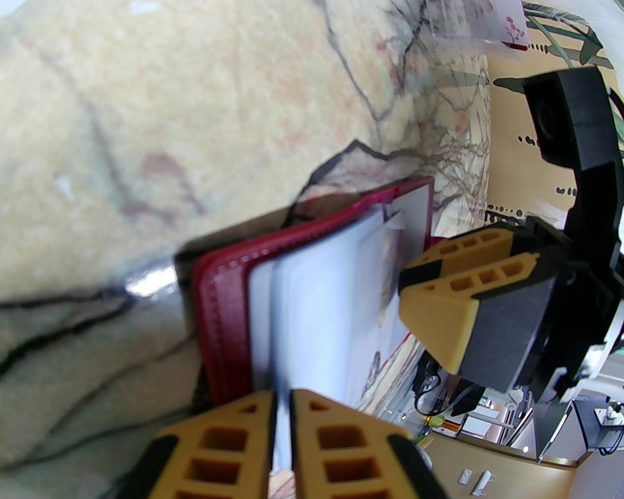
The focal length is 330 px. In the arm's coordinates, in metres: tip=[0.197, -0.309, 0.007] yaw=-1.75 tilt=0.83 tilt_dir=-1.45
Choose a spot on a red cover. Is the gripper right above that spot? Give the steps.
Red cover: at (222, 273)
Going straight down, the gripper lands at: (258, 385)
Gap right in the picture: about -0.016 m
Gap up in the picture: about 0.043 m
Picture right, in the arm's axes = (cos(yaw), sin(yaw)) = (cos(-1.75), sin(-1.75)) = (-0.178, -0.984)
Picture up, in the arm's axes = (-sin(yaw), cos(yaw)) = (0.984, -0.178)
Move = gap right * picture right + gap up * picture up = -0.016 * (-0.178, -0.984) + 0.043 * (0.984, -0.178) = (0.045, 0.008) m
Goal = tip + move = (0.197, -0.309) + (0.045, 0.008) = (0.242, -0.301) m
Distance to move = sqrt(0.045^2 + 0.008^2) = 0.046 m
Lined up (within 0.02 m)? 0.046 >= 0.02, so no
